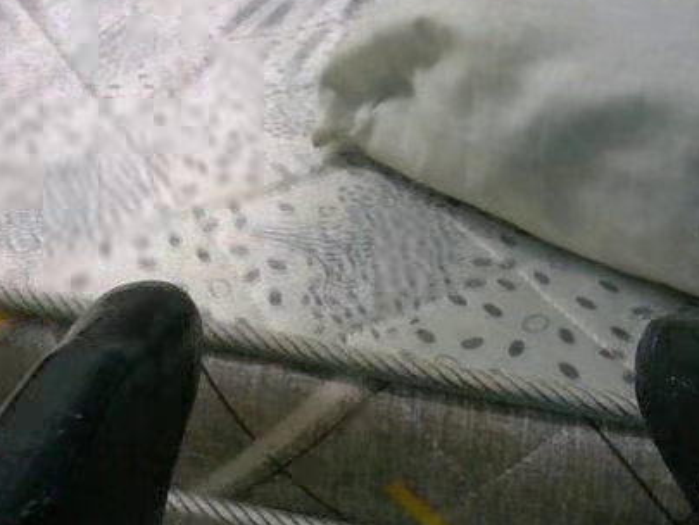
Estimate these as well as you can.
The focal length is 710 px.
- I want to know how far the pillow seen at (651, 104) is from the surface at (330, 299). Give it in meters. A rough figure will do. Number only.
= 0.14
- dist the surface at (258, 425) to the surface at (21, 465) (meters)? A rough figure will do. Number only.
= 0.21
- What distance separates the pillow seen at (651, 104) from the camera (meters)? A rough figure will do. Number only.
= 0.24
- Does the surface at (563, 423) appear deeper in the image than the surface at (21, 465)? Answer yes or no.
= Yes
